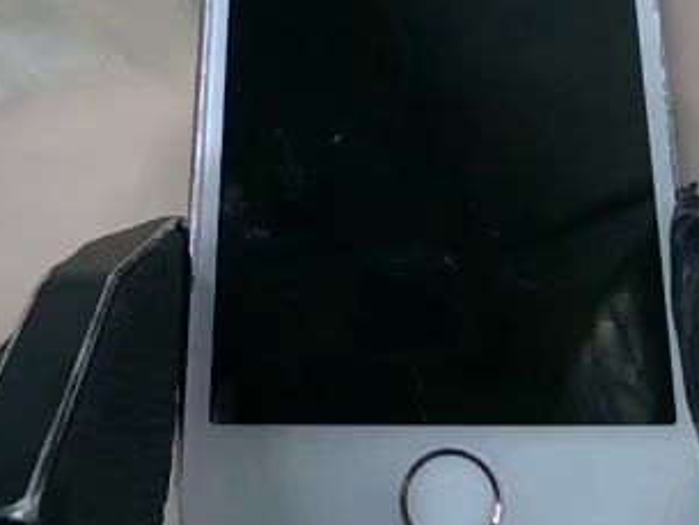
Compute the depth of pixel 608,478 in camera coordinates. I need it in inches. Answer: About 3.7 inches from the camera.
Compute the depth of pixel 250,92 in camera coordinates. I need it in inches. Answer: About 4.0 inches from the camera.
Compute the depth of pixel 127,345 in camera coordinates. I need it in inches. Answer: About 3.1 inches from the camera.
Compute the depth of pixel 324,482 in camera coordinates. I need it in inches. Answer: About 3.7 inches from the camera.
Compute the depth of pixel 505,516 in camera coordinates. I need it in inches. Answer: About 3.7 inches from the camera.
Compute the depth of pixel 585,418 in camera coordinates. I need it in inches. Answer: About 3.8 inches from the camera.
